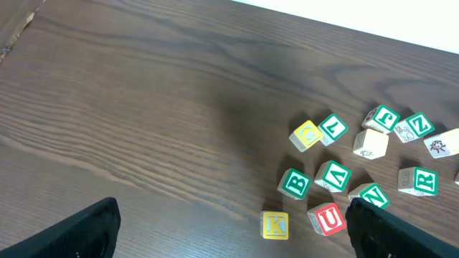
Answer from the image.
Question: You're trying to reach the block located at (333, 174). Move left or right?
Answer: From what I can see, right.

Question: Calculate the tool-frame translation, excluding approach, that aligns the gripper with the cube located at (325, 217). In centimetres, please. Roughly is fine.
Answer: The sideways and vertical offset from the gripper's axis to the cube located at (325, 217) is 11 cm to the right and 15 cm down.

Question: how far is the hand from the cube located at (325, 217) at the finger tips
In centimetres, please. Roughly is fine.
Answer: Around 23 cm to the cube located at (325, 217).

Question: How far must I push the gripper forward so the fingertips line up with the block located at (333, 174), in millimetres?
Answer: Something like 169 mm.

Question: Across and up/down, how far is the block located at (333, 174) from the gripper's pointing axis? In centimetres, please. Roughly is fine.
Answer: The gripper should go 13 cm to the right and 11 cm down.

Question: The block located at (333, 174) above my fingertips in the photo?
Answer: Yes.

